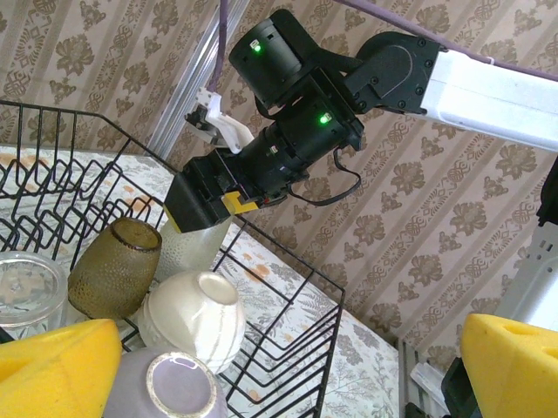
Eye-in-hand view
[request] Which of the amber cup or the lilac bowl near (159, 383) is nearest the gripper's fingertips?
[reply] the lilac bowl
